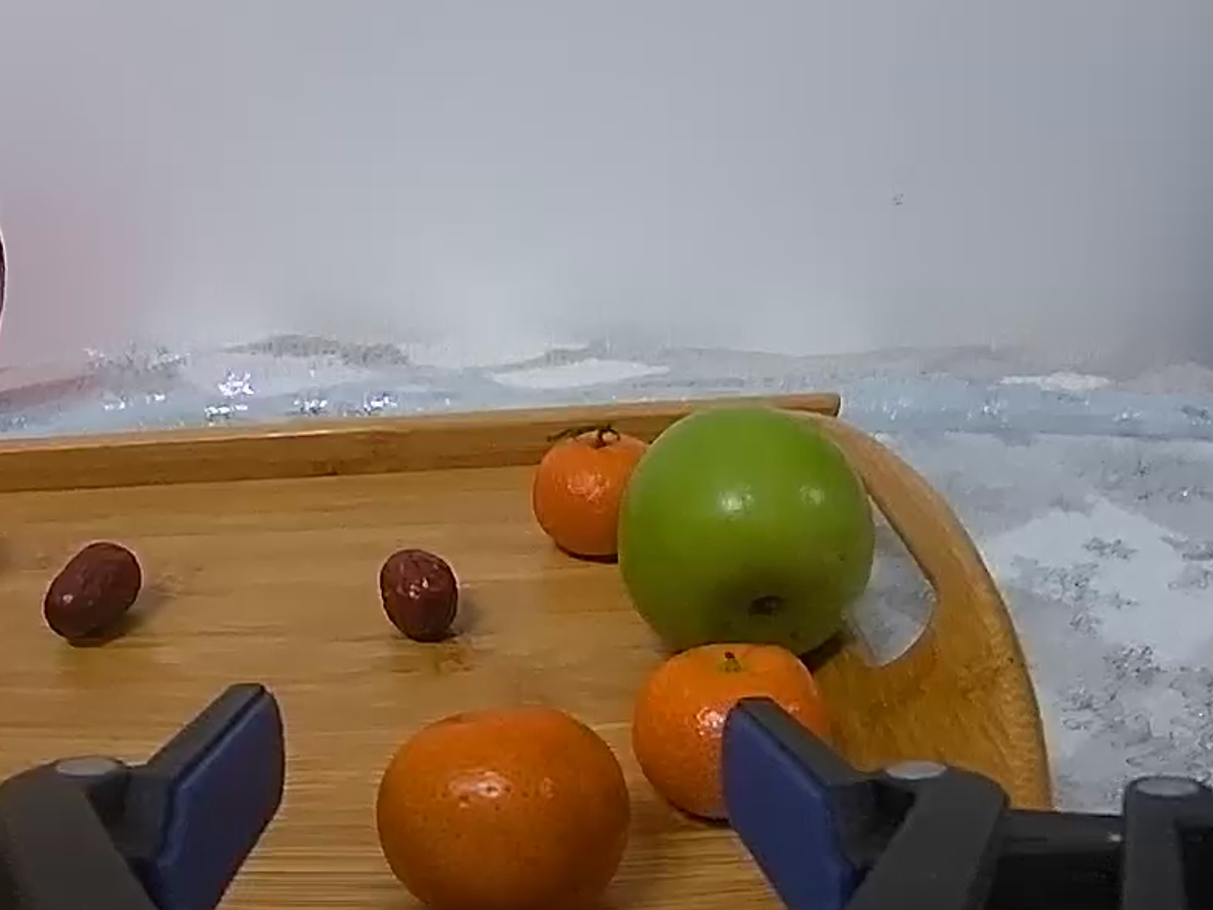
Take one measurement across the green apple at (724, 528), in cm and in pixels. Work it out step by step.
Actual size ≈ 5.5 cm
Edge pixels: (620, 526), (874, 533)
Size in the image = √((874 - 620)² + (533 - 526)²) = 254 px
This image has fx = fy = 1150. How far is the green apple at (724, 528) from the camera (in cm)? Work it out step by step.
Distance from the camera = focal length × actual size / size in the image = 1150 × 5.5 / 254 = 24.9 cm
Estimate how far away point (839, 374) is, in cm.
53.3
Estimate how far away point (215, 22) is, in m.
0.628
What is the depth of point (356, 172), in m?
0.650
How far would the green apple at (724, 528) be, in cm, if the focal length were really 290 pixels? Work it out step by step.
Distance from the camera = focal length × actual size / size in the image = 290 × 5.5 / 254 = 6.3 cm
